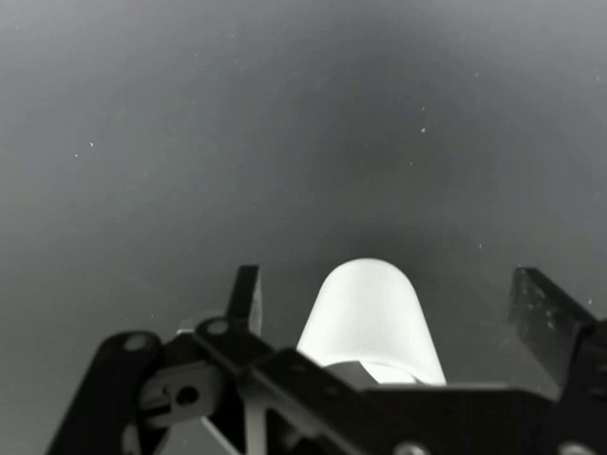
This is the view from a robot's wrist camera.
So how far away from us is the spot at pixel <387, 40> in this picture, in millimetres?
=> It's roughly 276 millimetres from the lens.
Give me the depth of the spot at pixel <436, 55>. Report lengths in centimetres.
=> Depth: 27 centimetres.
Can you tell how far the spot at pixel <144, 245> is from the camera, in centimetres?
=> Maybe 35 centimetres.
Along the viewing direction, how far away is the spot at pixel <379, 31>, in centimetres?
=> Estimated at 27 centimetres.
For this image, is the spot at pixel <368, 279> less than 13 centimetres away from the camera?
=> No
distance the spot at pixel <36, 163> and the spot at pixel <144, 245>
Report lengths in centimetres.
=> Roughly 10 centimetres.
